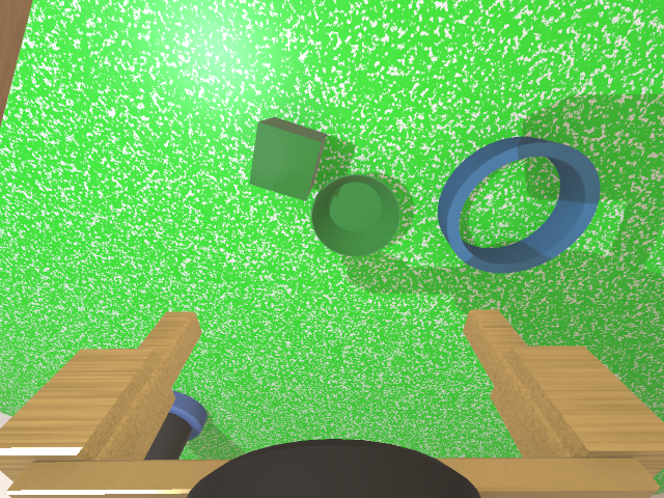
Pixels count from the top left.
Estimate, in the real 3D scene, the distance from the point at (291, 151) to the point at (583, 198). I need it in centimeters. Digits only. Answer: 19
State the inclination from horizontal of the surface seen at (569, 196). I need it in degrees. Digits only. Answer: 90
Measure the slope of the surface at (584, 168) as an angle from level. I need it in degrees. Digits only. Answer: 1
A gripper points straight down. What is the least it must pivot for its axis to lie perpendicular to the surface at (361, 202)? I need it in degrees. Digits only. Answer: 0
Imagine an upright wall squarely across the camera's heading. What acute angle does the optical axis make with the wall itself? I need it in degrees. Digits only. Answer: 30
